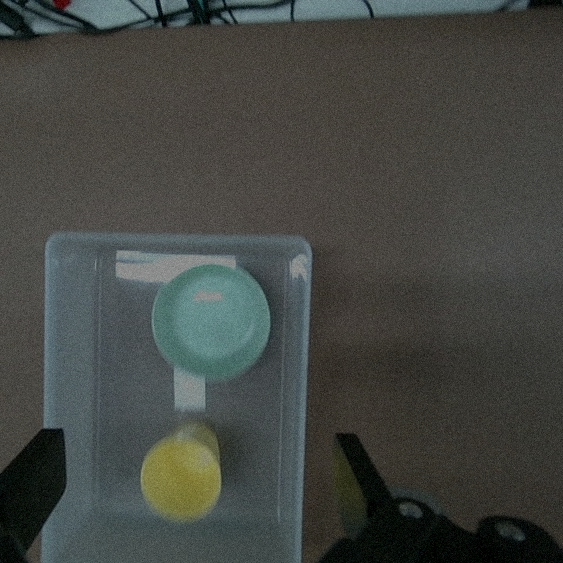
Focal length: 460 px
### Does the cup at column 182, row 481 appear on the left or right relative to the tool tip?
left

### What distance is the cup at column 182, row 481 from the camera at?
approx. 0.443 metres

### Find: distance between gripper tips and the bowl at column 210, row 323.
approx. 0.345 metres

